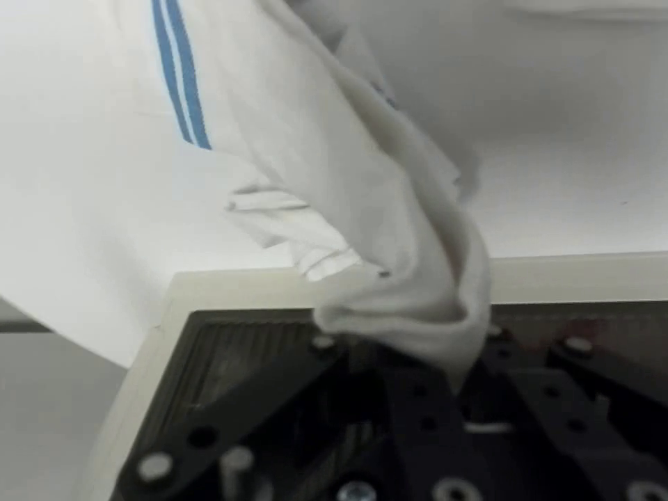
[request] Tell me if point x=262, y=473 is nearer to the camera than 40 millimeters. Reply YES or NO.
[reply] NO
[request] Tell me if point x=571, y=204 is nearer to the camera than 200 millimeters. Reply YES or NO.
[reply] NO
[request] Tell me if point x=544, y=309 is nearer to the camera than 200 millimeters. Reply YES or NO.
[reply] NO
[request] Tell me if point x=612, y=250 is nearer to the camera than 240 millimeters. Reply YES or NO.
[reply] NO
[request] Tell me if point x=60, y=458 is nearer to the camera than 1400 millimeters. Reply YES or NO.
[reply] YES
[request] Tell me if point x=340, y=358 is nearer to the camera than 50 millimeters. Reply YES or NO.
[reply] NO
